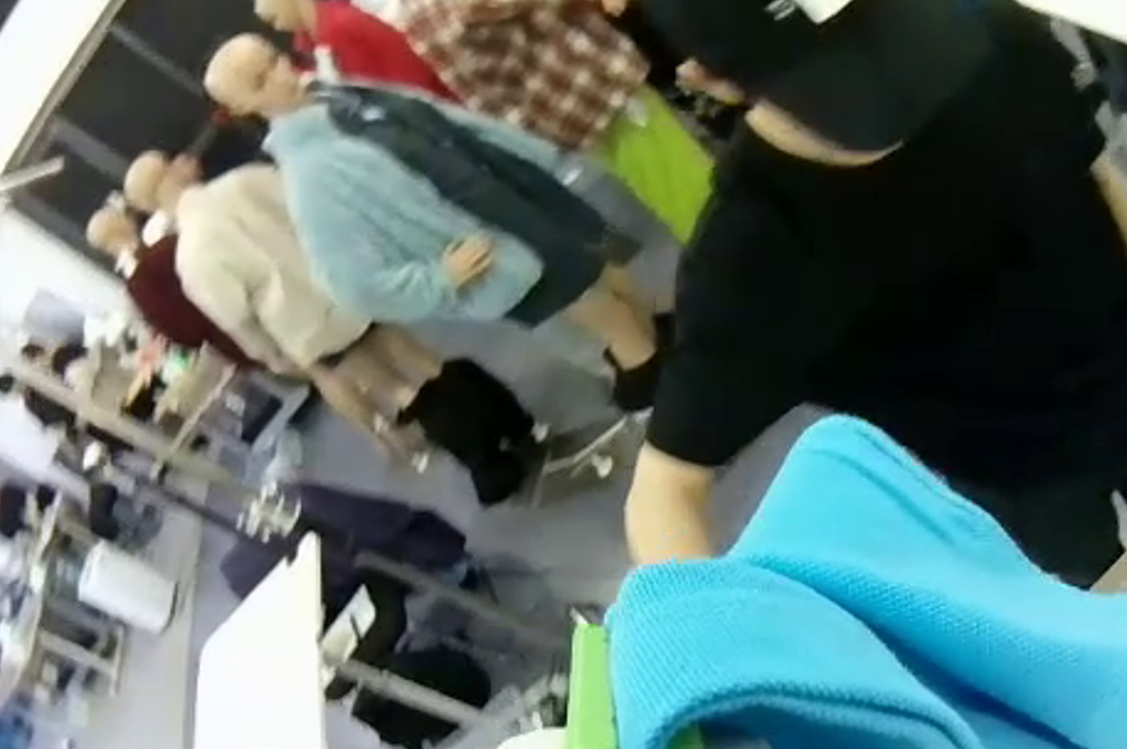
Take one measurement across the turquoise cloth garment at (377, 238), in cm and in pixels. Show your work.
Physical span ≈ 30.6 cm
Opposite edges: (337, 298), (419, 178)
Span in the image = √((419 - 337)² + (298 - 178)²) = 145 px
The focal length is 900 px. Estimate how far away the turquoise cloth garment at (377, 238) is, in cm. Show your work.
Depth = focal length × physical span / span in the image = 900 × 30.6 / 145 = 189.9 cm
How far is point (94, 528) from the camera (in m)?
6.194
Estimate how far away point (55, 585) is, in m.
5.834
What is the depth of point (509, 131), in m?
2.039
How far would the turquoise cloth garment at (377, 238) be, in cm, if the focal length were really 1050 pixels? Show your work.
Depth = focal length × physical span / span in the image = 1050 × 30.6 / 145 = 221.6 cm
